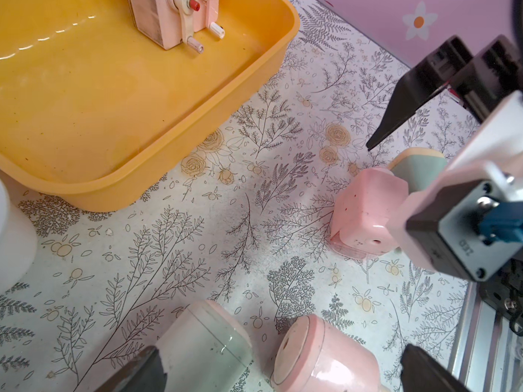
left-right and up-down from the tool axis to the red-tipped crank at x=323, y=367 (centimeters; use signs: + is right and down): 2.3, 6.3
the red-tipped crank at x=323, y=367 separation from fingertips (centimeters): 7.6
